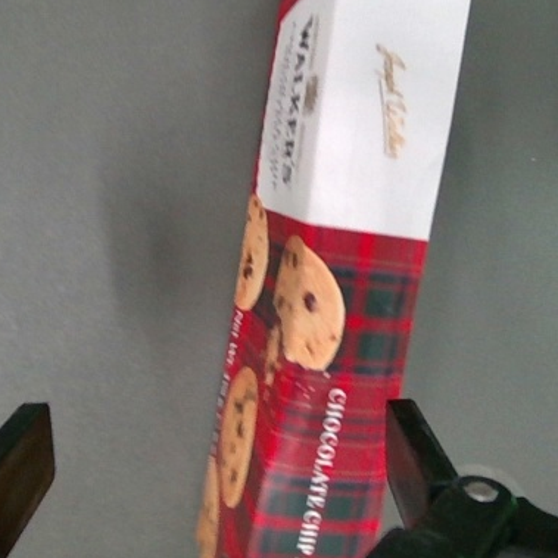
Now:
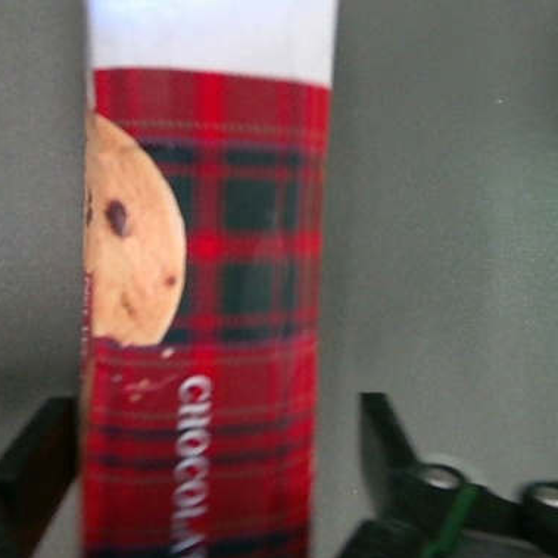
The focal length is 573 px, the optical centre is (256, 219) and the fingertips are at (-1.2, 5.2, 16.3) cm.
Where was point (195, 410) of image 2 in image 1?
[335, 407]
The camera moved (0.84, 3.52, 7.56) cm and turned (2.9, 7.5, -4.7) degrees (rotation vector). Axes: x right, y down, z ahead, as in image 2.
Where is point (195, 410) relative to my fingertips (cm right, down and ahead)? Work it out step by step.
Match in image 1: (335, 407)
Lens distortion: small
Corrected for the turn = (335, 407) rotated by (-2.9, -7.5, 4.7) degrees = (243, 441)
Disparity in x = 243 - 195 = 48 px
Pixels from centre = 243 - 256 = -13 px
Depth = (focal length · move right - pixels from centre · move ahead) / disparity = (573 · 0.84 - (-13) · 7.56) / 48 = (481.32 - (-98.28)) / 48 = 579.6 / 48 = 12.1 cm
Right of the camera = (x - centre x) · depth / focal length = (195 - 256) · 12.1 / 573 = -1.3 cm
Down from the camera = (y - centre y) · depth / focal length = (410 - 219) · 12.1 / 573 = 4.0 cm
Offset = (right, down, depth) - fingertips = (-1.3, 4.0, 12.1) - (-1.2, 5.2, 16.3) = (-0.1, -1.2, -4.2) cm
Between the fingers? no
